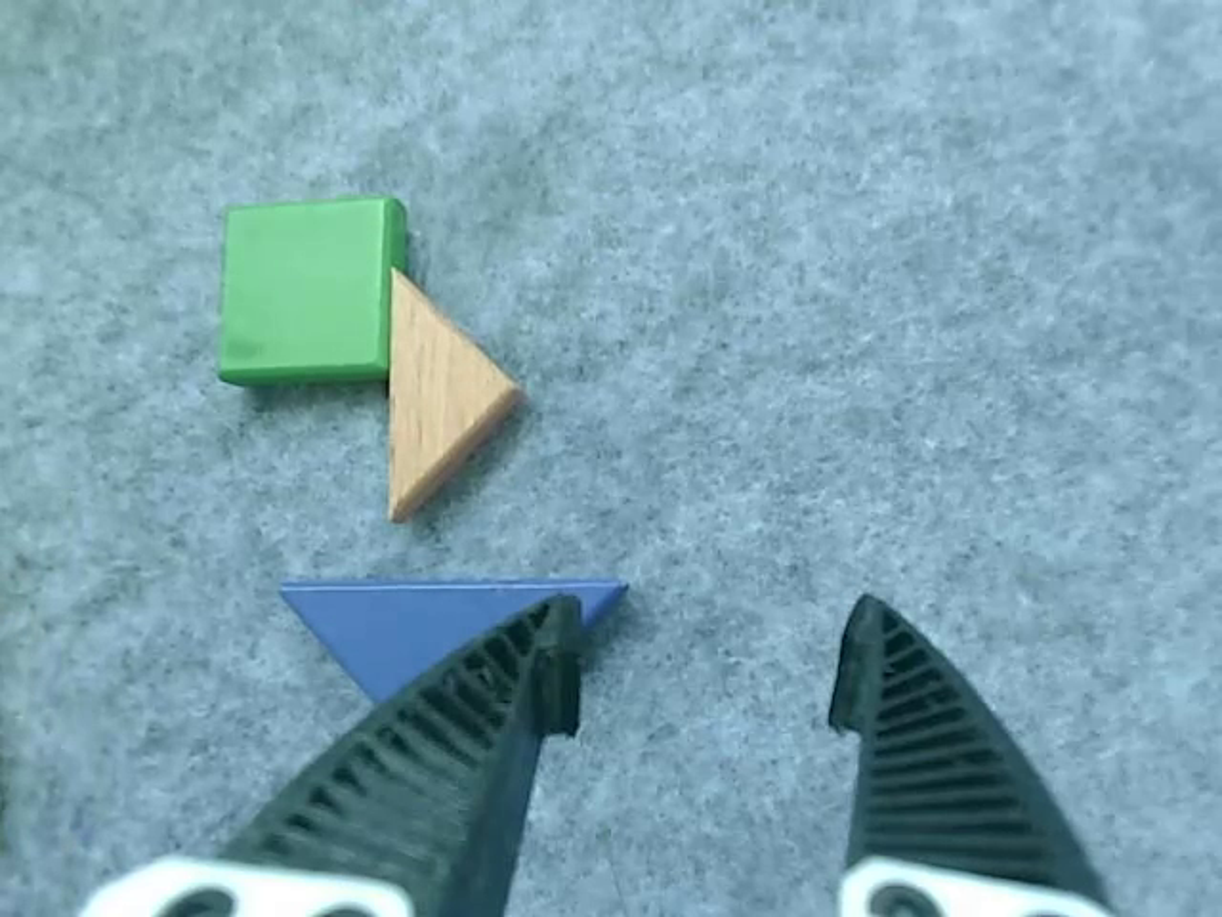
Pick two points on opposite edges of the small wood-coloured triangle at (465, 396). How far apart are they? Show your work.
Physical span: about 2.5 cm
Opposite edges: (390, 396), (522, 396)
Span in pixels = 522 - 390 = 132 px
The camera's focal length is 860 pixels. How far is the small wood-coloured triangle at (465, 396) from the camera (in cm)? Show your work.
Distance from the camera = focal length * physical span / span in pixels = 860 * 2.5 / 132 = 16.3 cm
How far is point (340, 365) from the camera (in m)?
0.16
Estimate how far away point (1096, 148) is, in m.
0.16
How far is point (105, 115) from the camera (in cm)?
19.0
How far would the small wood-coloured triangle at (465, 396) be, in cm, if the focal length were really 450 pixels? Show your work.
Distance from the camera = focal length * physical span / span in pixels = 450 * 2.5 / 132 = 8.5 cm
